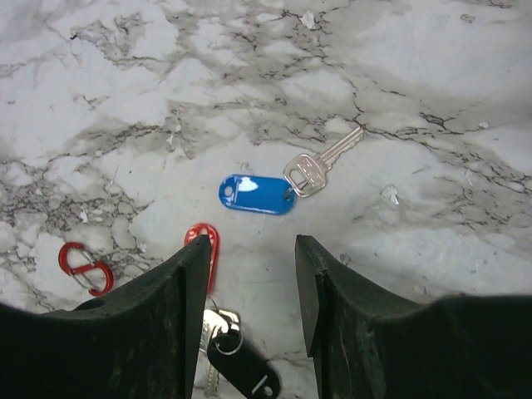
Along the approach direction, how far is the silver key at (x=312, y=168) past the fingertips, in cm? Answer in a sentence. Along the tool axis, the silver key at (x=312, y=168) sits beyond the tool tip by 5.8cm.
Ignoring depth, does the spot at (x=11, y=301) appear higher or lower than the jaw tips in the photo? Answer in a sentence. In the photo, the spot at (x=11, y=301) appears lower than the jaw tips.
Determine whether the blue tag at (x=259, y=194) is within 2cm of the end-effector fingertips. No.
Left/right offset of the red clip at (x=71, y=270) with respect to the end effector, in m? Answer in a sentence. The TCP must translate sideways to align with the red clip at (x=71, y=270), by 0.131m to the left.
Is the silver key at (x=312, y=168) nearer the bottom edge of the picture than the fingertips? No.
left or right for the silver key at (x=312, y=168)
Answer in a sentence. From the hand's current position, the silver key at (x=312, y=168) is to the right.
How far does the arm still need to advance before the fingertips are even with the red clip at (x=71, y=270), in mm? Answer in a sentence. To be level with the red clip at (x=71, y=270), the gripper must still advance 28mm.
